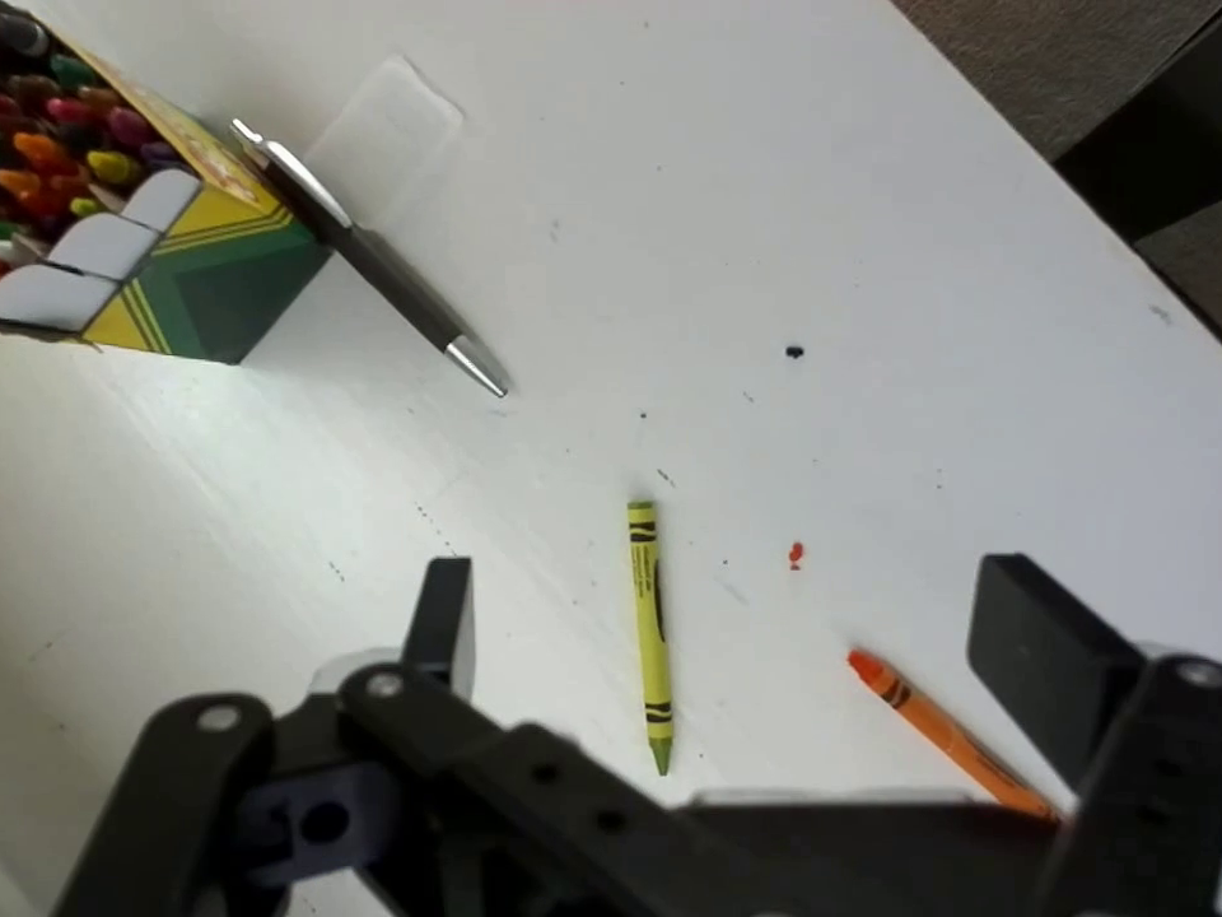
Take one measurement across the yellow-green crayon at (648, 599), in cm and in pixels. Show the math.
True size: about 9.2 cm
Edges: (641, 500), (663, 775)
Apparent size = sqrt((663 - 641)^2 + (775 - 500)^2) = 276 px
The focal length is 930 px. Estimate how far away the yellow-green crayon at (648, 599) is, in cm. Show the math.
Depth = focal length * true size / apparent size = 930 * 9.2 / 276 = 31.0 cm
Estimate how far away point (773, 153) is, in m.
0.30
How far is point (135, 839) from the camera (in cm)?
8.8
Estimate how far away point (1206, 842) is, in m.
0.08
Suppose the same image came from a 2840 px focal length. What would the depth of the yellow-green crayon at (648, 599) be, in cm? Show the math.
Depth = focal length * true size / apparent size = 2840 * 9.2 / 276 = 94.7 cm
